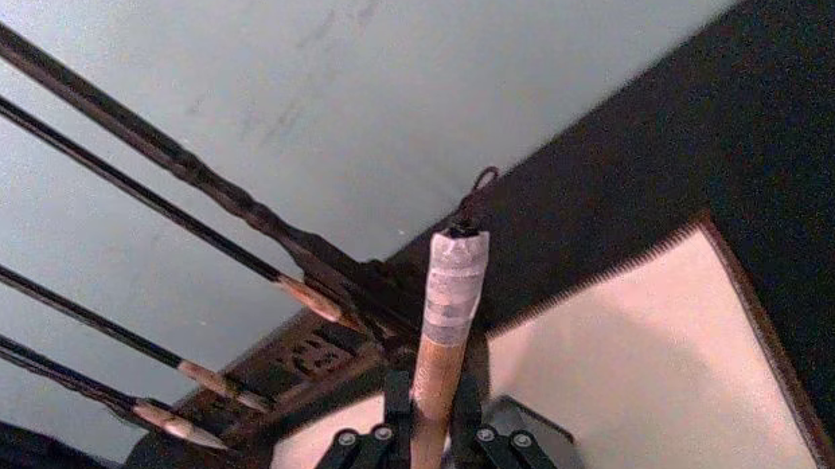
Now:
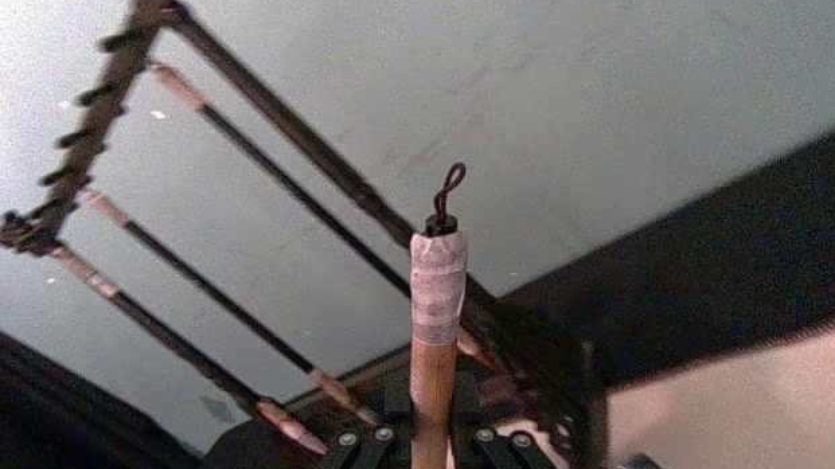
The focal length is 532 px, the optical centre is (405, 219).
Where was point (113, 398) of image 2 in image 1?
[5, 426]
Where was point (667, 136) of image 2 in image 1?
[524, 71]
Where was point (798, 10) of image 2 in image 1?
out of view
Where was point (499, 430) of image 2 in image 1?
hidden
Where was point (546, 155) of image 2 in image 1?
[410, 104]
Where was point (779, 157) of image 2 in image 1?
[630, 82]
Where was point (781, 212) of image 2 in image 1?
[633, 136]
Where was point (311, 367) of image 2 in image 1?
[178, 361]
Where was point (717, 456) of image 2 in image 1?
[583, 383]
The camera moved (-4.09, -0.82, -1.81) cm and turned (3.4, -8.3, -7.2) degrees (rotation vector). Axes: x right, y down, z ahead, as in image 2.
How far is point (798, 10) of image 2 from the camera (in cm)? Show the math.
Same point in image 1: out of view, so can't triangulate
Estimated depth ≈ 31.4 cm
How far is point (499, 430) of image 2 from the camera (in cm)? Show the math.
Same point in image 1: hidden, so can't triangulate
Estimated depth ≈ 38.1 cm
